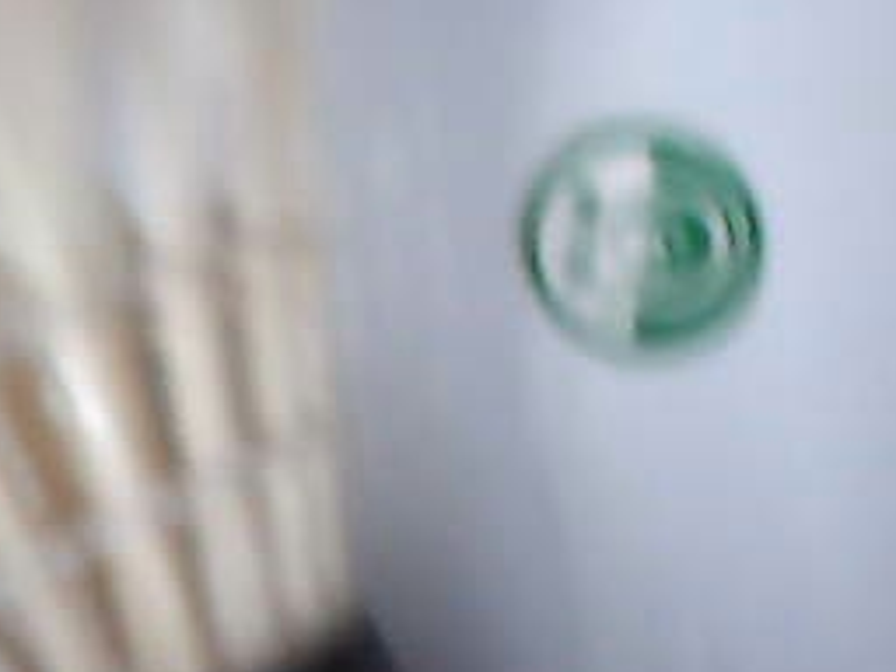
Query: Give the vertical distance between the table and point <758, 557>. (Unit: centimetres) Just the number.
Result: 0.0
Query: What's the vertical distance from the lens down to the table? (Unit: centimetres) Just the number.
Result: 11.3
